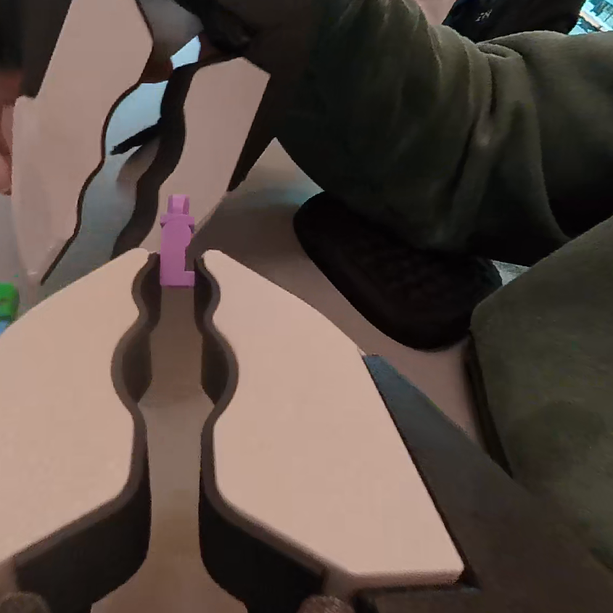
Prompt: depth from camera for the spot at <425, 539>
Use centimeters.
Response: About 7.2 centimeters

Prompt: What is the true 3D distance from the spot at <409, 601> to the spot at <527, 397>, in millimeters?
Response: About 290 millimeters

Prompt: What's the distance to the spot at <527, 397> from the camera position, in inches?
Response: About 13.3 inches

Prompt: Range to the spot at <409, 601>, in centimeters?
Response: About 6.5 centimeters

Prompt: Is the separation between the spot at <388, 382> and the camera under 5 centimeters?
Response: No

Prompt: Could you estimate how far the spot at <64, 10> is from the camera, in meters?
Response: About 0.148 meters

